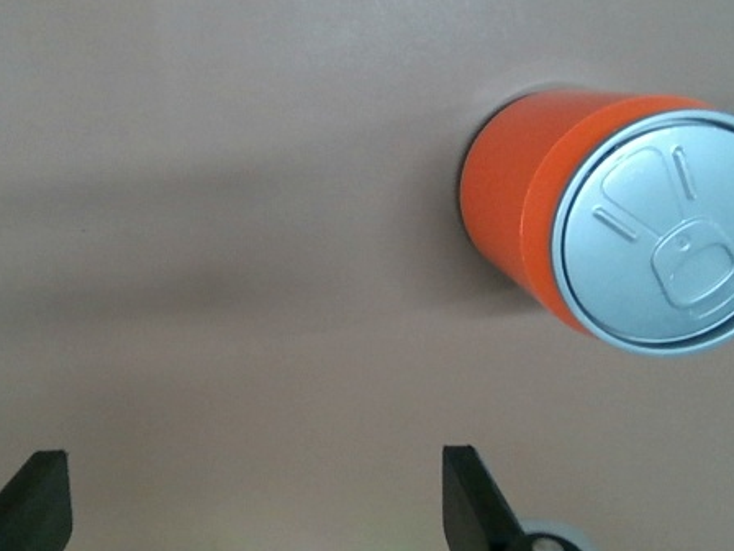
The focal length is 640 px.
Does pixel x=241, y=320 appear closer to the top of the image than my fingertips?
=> Yes
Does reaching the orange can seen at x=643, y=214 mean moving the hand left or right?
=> Right
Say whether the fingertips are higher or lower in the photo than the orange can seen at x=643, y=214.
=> Lower
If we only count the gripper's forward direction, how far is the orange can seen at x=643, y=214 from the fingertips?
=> 0.245 meters
